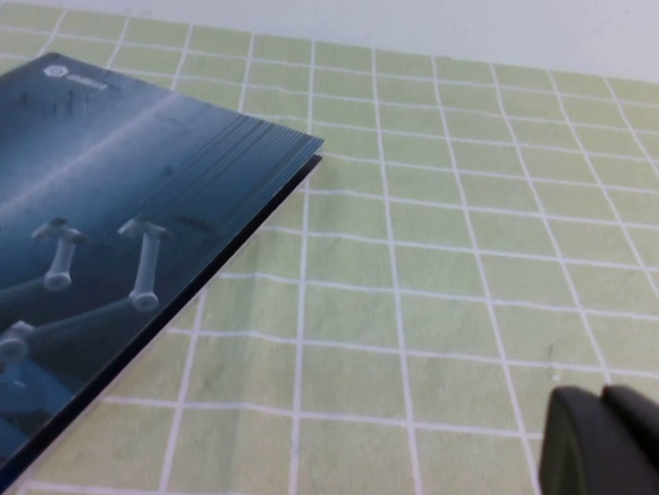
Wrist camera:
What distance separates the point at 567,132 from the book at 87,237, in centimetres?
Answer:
35.8 centimetres
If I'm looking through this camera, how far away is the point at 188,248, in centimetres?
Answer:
35.8 centimetres
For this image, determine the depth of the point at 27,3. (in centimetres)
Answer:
54.8 centimetres
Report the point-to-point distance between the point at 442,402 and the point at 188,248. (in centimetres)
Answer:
15.0 centimetres
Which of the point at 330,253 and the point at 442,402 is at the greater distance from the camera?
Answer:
the point at 330,253
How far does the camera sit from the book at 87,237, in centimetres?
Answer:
35.2 centimetres
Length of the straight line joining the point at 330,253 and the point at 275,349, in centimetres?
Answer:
7.6 centimetres
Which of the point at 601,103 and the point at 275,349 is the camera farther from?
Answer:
the point at 601,103
